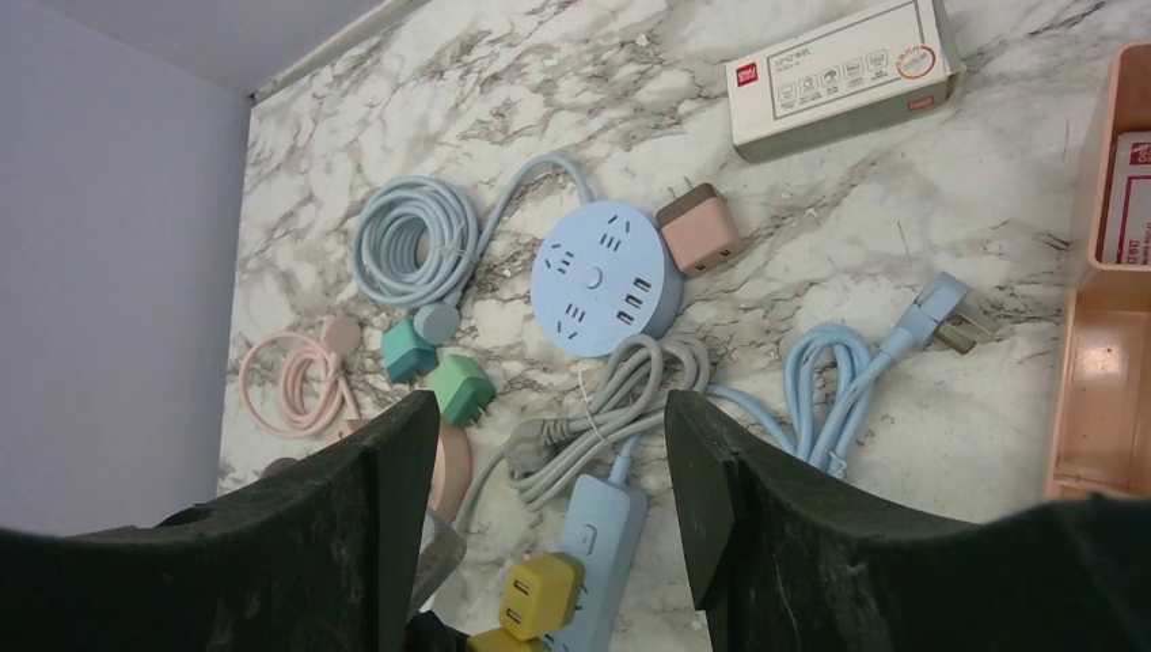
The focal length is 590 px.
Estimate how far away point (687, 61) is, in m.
0.42
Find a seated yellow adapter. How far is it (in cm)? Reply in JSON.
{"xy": [539, 594], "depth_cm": 33.8}
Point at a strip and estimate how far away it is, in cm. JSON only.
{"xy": [596, 544], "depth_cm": 37.3}
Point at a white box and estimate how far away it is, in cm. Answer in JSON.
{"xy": [842, 74], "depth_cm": 31.8}
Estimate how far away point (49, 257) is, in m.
0.63
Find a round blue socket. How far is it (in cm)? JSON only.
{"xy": [604, 279], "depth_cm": 39.6}
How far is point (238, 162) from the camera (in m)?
0.81
